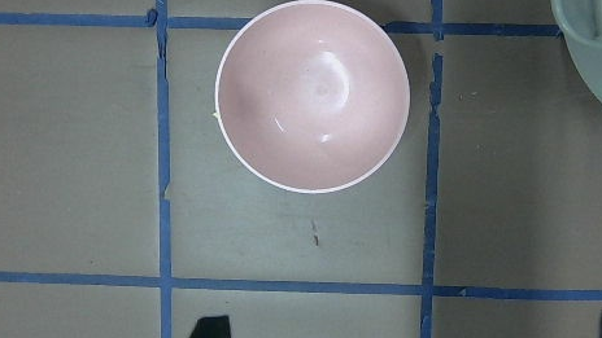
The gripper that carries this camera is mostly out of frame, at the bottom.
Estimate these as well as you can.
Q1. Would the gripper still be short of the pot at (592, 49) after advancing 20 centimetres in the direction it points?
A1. yes

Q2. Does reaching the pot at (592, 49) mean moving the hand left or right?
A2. right

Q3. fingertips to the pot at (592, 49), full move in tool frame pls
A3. 15.2 centimetres to the right; 7.5 centimetres up; 28.2 centimetres forward

